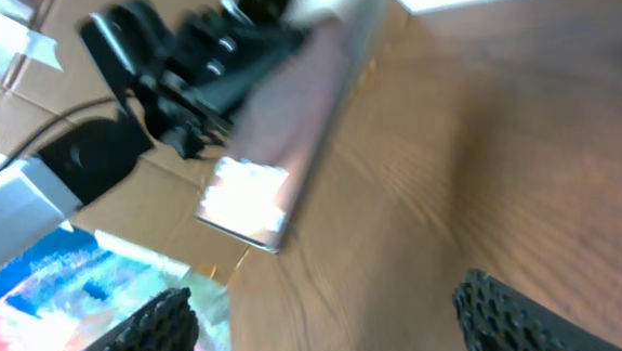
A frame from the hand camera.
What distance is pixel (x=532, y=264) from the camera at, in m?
Roughly 0.30 meters.
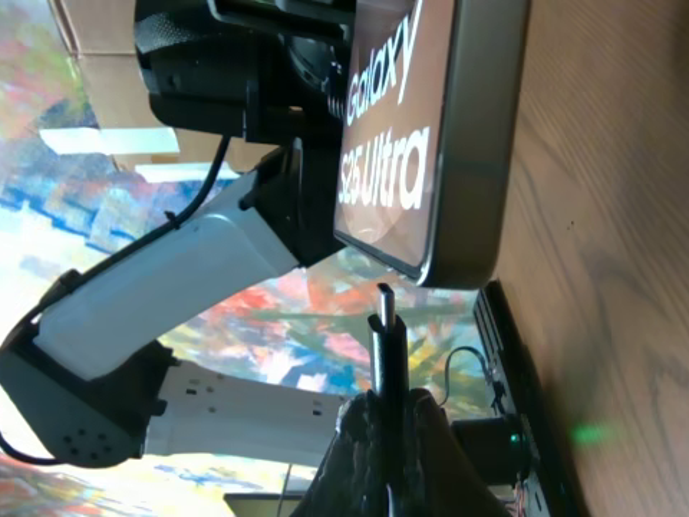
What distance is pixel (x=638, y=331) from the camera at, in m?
Roughly 0.30 meters.
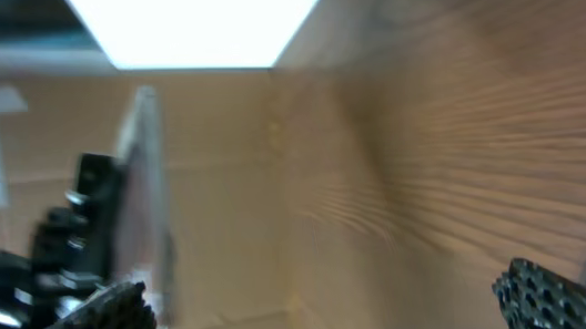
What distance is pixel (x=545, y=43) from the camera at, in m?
Roughly 0.21 meters.
